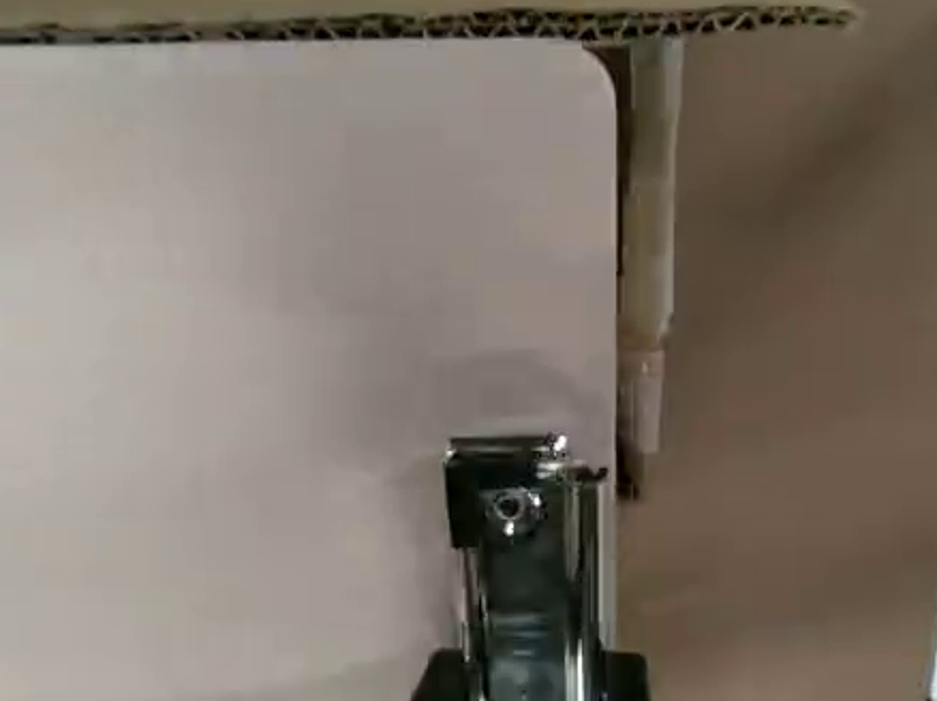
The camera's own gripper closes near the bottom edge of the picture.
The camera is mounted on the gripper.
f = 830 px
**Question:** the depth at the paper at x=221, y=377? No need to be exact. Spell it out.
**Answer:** Fourteen centimetres.

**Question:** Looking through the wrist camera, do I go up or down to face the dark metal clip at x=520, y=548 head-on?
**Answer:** Up.

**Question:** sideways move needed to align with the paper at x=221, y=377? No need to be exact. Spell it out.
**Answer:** Left: five centimetres.

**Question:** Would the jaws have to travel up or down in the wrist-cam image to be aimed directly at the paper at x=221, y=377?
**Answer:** Up.

